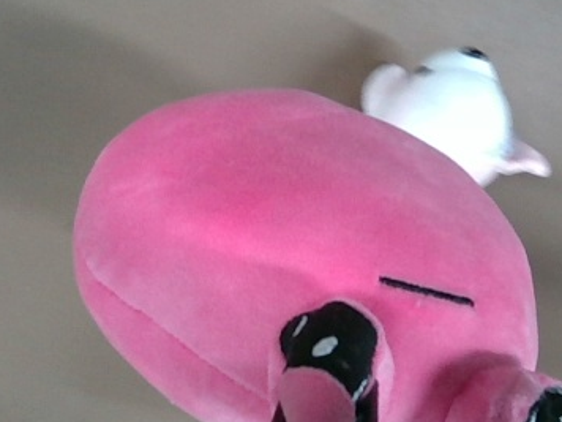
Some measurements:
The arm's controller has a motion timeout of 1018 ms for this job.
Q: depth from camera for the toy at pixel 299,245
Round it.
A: Maybe 7 inches.
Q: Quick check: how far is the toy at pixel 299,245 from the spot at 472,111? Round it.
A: About 11 inches apart.
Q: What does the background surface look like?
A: Plain, brownish-beige surface
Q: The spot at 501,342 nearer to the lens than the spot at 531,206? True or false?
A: true
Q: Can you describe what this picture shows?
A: A big pink plush toy with a short black line stitched on it fills most of the view, with a blurry white plush toy partly hidden behind it, against a plain brownish-beige surface.
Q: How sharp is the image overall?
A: Somewhat soft, blurry towards the top right
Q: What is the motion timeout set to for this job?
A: 1018 ms
